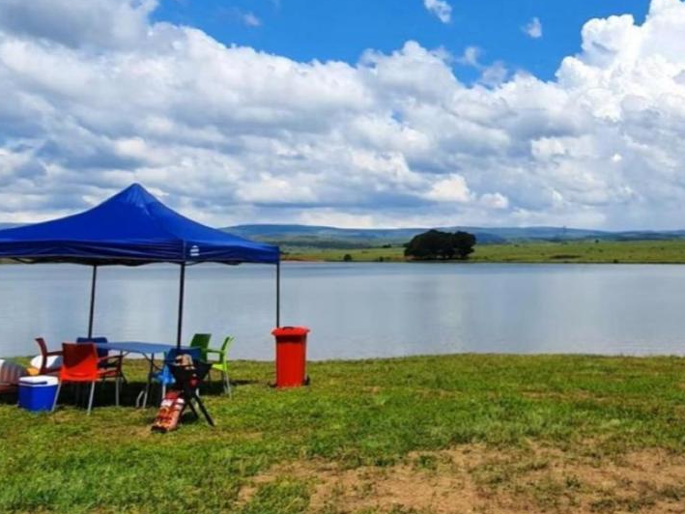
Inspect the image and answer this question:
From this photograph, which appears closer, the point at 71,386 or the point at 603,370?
the point at 71,386

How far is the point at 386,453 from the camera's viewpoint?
7484 millimetres

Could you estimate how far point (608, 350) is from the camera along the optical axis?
71.2 feet

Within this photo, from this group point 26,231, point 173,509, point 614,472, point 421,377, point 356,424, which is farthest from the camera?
point 421,377

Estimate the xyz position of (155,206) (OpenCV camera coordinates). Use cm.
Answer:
(-297, -80, 1147)

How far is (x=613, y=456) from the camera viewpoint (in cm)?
750

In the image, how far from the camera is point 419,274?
7351 cm

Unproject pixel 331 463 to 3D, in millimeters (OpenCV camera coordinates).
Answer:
(-116, 1959, 7166)

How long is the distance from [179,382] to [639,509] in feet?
16.7

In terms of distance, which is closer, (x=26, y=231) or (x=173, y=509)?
(x=173, y=509)

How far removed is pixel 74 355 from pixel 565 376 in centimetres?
832

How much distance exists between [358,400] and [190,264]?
3076 millimetres

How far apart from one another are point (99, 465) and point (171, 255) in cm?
404

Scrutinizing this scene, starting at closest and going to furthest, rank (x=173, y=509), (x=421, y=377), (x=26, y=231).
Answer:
(x=173, y=509), (x=26, y=231), (x=421, y=377)

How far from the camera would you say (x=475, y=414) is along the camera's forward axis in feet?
30.9

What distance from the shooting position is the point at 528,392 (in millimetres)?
11528

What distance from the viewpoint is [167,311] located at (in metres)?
33.6

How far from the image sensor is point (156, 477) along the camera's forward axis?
6.50 meters

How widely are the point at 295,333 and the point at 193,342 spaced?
1.84m

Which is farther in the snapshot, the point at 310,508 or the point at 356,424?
the point at 356,424

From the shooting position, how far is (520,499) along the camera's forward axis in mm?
6186

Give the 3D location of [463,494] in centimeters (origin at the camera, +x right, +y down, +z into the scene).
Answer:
(97, 194, 628)

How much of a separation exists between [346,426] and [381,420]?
0.52 metres
